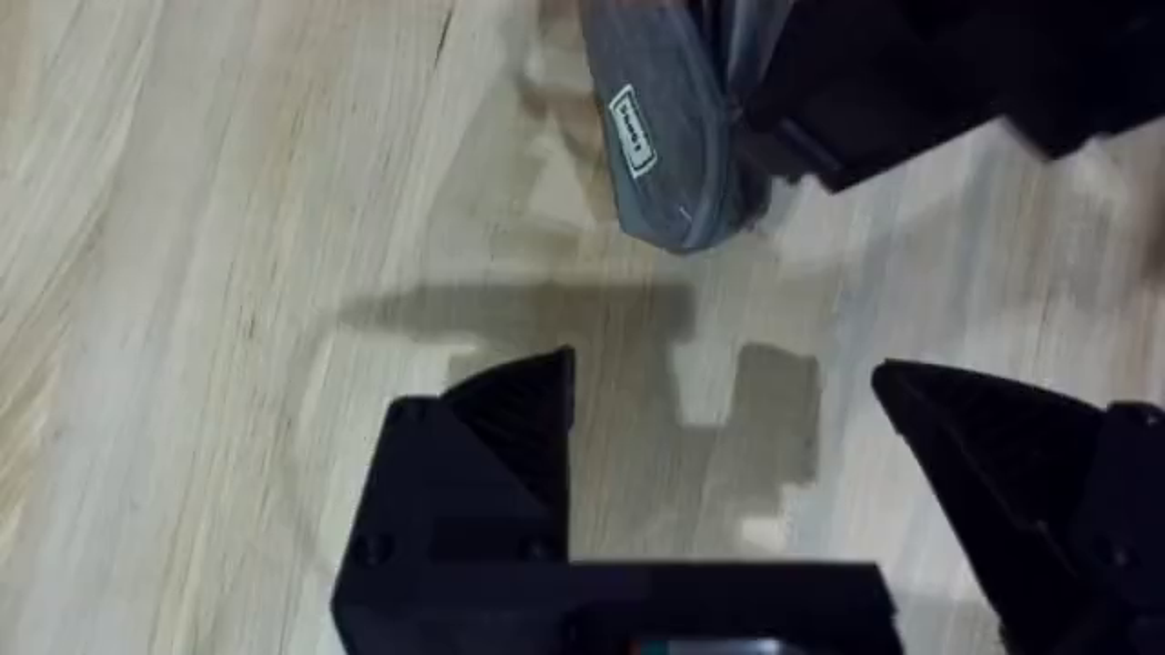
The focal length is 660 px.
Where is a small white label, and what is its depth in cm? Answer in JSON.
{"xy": [641, 155], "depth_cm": 30.0}
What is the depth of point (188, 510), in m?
0.32
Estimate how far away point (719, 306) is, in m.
0.34
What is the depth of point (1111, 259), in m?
0.36
